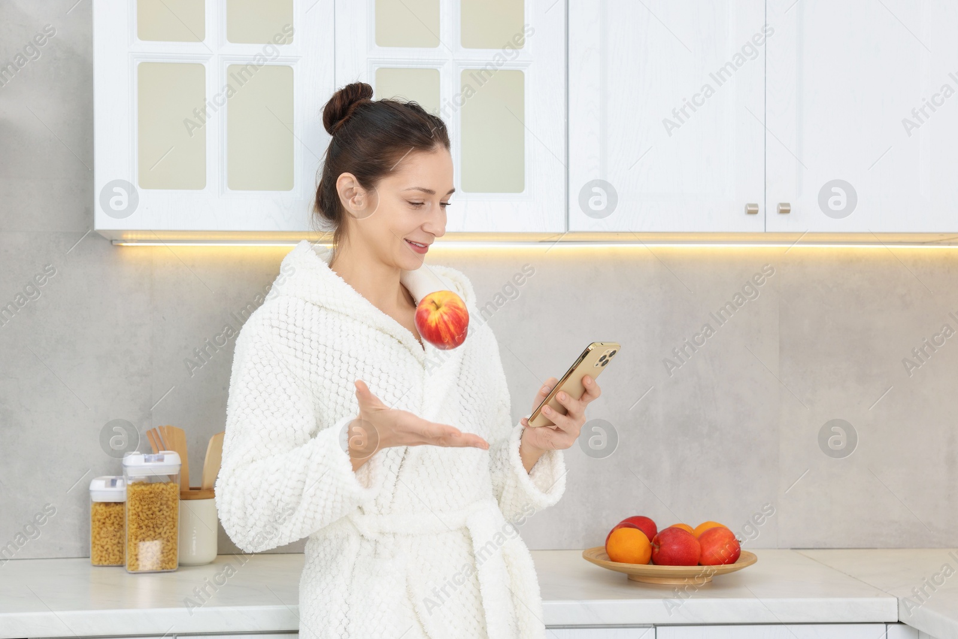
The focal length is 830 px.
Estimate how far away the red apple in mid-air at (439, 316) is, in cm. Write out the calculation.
Endpoints: (441, 290), (442, 350)
Actual size ≈ 8.8 cm
Size in pixels = √((442 - 441)² + (350 - 290)²) = 60 px
Distance = focal length · actual size / size in pixels = 830 · 8.8 / 60 = 121.7 cm
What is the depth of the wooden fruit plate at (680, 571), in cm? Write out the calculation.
Endpoints: (583, 558), (756, 561)
Actual size ≈ 32.1 cm
Size in pixels = √((756 - 583)² + (561 - 558)²) = 173 px
Distance = focal length · actual size / size in pixels = 830 · 32.1 / 173 = 154.0 cm
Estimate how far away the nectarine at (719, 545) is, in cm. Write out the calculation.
Endpoints: (700, 545), (740, 545)
Actual size ≈ 7.6 cm
Size in pixels = 740 - 700 = 40 px
Distance = focal length · actual size / size in pixels = 830 · 7.6 / 40 = 157.7 cm
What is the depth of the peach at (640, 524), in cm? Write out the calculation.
Endpoints: (622, 520), (654, 536)
Actual size ≈ 7.4 cm
Size in pixels = √((654 - 622)² + (536 - 520)²) = 36 px
Distance = focal length · actual size / size in pixels = 830 · 7.4 / 36 = 170.6 cm
